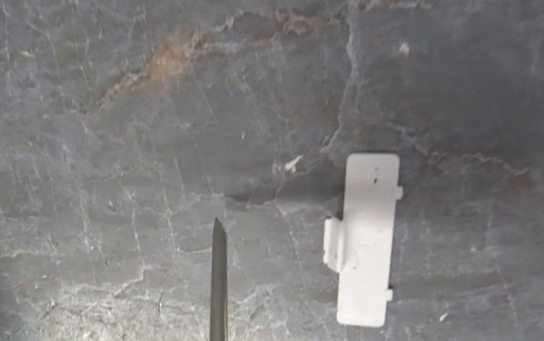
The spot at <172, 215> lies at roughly 6.6 in from the camera.
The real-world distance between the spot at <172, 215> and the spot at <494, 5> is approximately 4.7 in.
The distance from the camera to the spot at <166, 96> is 6.4 in.
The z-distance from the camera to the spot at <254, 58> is 6.3 in.
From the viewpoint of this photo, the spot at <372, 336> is 6.5 in away.
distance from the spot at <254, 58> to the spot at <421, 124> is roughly 2.3 in
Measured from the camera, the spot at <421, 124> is 6.2 in away.
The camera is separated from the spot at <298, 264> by 6.5 in.
